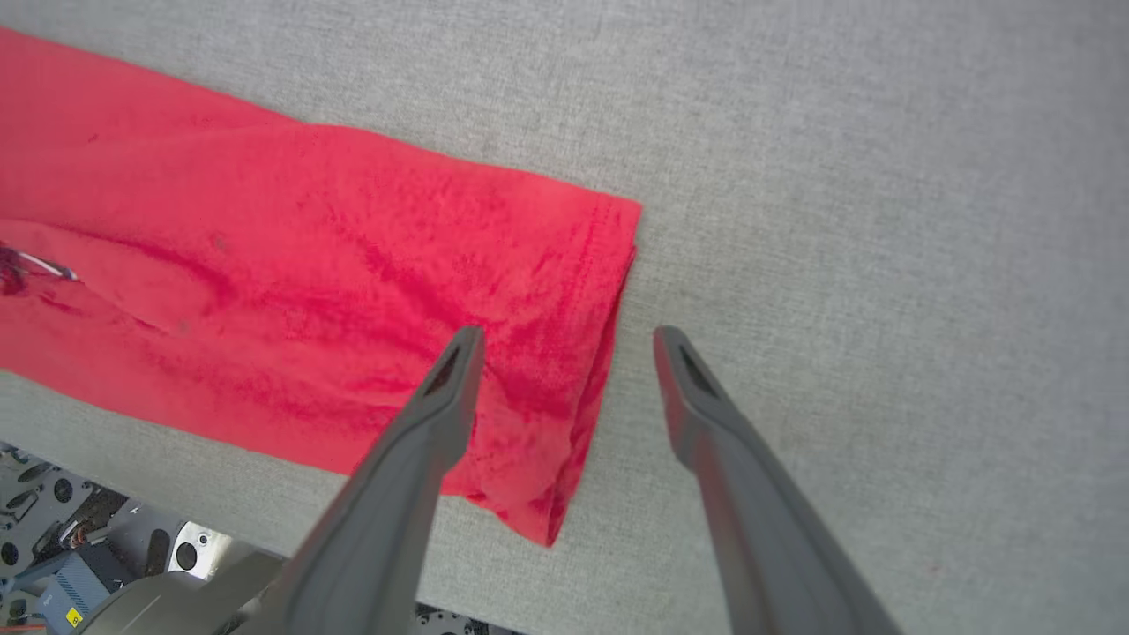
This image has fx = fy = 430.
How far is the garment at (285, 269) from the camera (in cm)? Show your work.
True size: about 13.7 cm
Edges: (238, 444), (325, 126)
Size in the image = sqrt((325 - 238)^2 + (444 - 126)^2) = 330 px
Distance from the camera = focal length * true size / size in the image = 430 * 13.7 / 330 = 17.9 cm
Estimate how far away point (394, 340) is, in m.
0.171
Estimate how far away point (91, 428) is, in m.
0.206
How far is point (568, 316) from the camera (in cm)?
16.5
